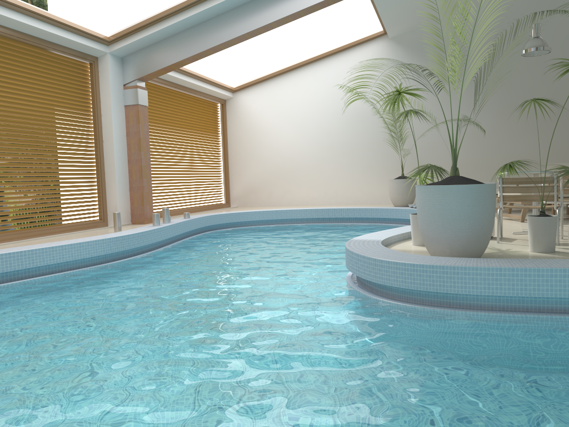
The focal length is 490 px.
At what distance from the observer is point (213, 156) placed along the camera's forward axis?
536 inches

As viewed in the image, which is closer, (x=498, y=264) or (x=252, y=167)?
(x=498, y=264)

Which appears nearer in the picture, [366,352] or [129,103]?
[366,352]

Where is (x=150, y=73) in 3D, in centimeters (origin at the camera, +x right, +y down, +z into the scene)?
(-240, -251, 885)

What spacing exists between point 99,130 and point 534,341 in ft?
25.7

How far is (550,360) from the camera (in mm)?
2593

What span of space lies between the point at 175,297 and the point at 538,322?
2.85 metres

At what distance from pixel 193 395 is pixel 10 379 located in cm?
105

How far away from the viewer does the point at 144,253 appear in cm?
704

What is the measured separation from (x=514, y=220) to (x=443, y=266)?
4458mm

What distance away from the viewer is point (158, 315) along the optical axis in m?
3.75

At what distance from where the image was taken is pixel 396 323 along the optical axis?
10.9ft

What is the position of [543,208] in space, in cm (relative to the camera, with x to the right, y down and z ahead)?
(234, -4, 445)

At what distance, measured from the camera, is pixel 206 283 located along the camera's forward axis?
192 inches

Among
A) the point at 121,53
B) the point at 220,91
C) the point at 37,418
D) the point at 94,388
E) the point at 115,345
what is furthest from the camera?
the point at 220,91

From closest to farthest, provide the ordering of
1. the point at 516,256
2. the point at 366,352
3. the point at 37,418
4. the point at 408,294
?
the point at 37,418 < the point at 366,352 < the point at 408,294 < the point at 516,256

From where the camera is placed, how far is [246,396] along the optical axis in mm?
2284

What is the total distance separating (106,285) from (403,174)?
817 centimetres

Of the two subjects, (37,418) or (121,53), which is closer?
(37,418)

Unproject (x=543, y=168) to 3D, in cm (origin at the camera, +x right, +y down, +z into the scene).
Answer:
(601, -105, 1145)

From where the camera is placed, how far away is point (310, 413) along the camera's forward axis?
2095 millimetres

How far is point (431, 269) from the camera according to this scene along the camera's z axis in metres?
3.63

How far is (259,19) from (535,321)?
6.57 metres
